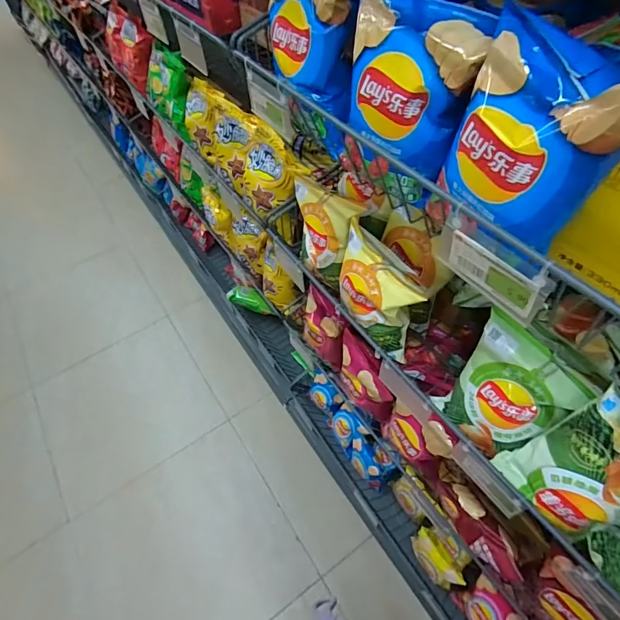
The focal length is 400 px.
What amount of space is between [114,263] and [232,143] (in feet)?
4.572

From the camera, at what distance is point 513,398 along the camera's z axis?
0.498 m

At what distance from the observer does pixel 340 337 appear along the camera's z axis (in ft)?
2.831

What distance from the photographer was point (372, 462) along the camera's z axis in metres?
1.045

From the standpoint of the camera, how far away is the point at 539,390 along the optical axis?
1.582 ft

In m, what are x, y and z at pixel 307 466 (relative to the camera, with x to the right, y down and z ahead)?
(-0.007, 0.500, 1.289)

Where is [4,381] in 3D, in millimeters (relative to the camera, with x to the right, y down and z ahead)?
(-1148, 270, 1517)

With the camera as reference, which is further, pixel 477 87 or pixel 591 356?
pixel 591 356

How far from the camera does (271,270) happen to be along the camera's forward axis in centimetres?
97.6

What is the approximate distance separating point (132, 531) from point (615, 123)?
1.512 meters

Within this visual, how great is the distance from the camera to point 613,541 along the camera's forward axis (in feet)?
1.495

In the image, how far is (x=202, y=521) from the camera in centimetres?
127.7

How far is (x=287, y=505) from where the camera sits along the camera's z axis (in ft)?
4.107

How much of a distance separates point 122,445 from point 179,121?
3.476 ft

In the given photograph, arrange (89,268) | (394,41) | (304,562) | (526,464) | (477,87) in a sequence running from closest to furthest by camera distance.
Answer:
(477,87) → (394,41) → (526,464) → (304,562) → (89,268)

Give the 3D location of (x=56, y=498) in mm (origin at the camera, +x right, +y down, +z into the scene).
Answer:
(-815, 608, 1301)

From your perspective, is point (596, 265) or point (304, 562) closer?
point (596, 265)

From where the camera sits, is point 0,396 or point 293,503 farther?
point 0,396

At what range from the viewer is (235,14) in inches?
30.48

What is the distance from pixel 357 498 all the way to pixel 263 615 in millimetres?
423

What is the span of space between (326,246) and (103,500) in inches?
47.05

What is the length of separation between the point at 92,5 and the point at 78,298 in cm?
115.1

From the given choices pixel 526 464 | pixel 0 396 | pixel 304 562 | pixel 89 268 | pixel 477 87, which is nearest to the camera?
pixel 477 87
